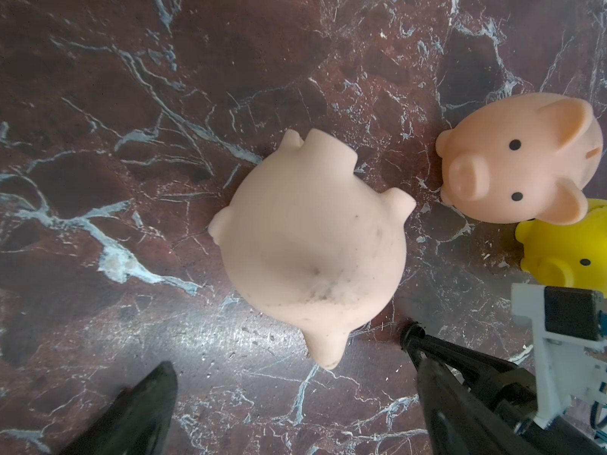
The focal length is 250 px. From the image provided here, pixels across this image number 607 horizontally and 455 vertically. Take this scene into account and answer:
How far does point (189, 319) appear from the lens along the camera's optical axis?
193mm

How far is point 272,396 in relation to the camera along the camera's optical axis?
0.230 m

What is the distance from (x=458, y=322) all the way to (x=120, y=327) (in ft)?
1.172

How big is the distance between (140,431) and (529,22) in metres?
0.482

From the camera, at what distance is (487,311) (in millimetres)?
346

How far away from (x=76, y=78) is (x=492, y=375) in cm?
34.8

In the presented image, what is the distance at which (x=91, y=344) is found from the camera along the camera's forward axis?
16.9 centimetres

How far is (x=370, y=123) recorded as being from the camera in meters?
0.237

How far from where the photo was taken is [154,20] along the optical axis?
161mm

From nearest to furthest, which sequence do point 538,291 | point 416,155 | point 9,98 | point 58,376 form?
point 9,98, point 58,376, point 538,291, point 416,155

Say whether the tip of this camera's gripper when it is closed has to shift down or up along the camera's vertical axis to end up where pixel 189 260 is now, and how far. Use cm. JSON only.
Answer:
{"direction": "up", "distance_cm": 2.7}

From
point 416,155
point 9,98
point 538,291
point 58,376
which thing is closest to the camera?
point 9,98

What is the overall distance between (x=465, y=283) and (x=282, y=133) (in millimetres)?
280

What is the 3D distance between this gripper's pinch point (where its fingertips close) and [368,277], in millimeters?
52

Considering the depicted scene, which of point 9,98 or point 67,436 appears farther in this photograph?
point 67,436

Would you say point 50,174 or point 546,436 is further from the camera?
point 546,436

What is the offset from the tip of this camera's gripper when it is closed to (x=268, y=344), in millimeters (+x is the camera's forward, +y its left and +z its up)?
(127, 28, -45)

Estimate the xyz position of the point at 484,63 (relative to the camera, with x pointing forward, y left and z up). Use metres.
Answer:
(0.286, -0.198, 0.169)

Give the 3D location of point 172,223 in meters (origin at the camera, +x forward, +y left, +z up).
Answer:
(0.180, 0.094, 0.002)

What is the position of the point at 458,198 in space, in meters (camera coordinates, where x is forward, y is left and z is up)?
(0.238, -0.141, 0.025)

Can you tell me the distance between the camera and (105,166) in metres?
0.160

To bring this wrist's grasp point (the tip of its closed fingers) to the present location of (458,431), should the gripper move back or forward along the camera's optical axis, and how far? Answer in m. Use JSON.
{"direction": "back", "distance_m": 0.020}

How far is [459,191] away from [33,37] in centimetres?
31.1

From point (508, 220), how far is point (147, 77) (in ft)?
0.975

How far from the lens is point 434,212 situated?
11.18 inches

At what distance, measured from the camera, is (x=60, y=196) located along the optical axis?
15.2 cm

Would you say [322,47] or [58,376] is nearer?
[58,376]
